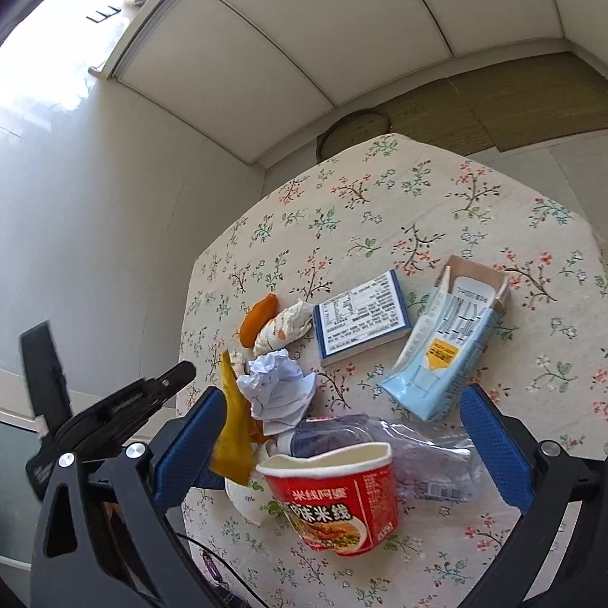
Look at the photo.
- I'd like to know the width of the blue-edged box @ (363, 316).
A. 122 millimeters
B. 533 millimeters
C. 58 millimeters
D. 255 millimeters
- C
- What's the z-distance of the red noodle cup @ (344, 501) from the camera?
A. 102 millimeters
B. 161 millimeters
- B
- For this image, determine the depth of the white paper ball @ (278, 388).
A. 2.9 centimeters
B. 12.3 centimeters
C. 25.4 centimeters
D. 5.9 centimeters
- C
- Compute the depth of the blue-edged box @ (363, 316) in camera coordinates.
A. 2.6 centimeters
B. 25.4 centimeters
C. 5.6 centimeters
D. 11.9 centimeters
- B
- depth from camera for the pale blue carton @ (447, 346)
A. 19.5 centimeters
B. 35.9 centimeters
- A
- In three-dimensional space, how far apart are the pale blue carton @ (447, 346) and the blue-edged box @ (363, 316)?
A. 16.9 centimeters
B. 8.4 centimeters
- B
